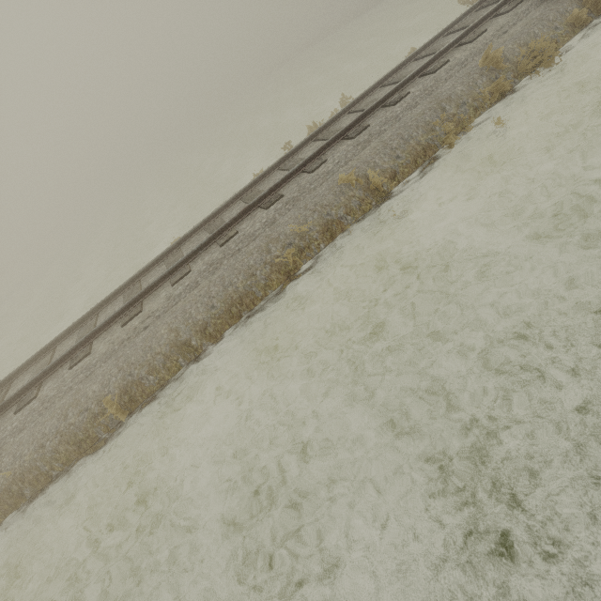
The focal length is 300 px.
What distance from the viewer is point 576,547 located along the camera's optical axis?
2.39 metres

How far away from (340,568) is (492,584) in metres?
1.36

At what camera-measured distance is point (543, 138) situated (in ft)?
19.4

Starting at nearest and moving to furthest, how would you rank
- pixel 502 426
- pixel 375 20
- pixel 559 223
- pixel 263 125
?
pixel 502 426 → pixel 559 223 → pixel 263 125 → pixel 375 20

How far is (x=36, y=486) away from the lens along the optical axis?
545 centimetres

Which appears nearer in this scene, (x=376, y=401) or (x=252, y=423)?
(x=376, y=401)

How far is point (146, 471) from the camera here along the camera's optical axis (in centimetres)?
526

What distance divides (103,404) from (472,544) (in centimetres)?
568

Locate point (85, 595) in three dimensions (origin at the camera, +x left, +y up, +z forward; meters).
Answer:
(3.03, -4.18, 4.25)

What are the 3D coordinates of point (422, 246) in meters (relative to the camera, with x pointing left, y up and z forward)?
(-2.27, 1.01, 5.61)

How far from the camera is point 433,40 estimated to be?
9.51 metres

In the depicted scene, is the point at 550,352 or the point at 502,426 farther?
the point at 550,352

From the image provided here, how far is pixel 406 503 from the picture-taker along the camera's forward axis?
123 inches

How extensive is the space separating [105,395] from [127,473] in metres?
1.46

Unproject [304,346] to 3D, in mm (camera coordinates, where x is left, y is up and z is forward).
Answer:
(-76, -818, 5395)

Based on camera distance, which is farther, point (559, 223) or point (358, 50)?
point (358, 50)

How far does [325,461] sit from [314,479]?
0.81ft

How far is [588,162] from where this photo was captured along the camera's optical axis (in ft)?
16.2

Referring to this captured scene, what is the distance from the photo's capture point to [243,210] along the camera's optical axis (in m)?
7.36

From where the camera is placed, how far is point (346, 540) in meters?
3.18

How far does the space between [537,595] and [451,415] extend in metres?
1.50

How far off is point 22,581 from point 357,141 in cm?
1070

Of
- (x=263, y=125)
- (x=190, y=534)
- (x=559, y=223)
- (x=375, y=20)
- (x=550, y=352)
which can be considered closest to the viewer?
(x=550, y=352)
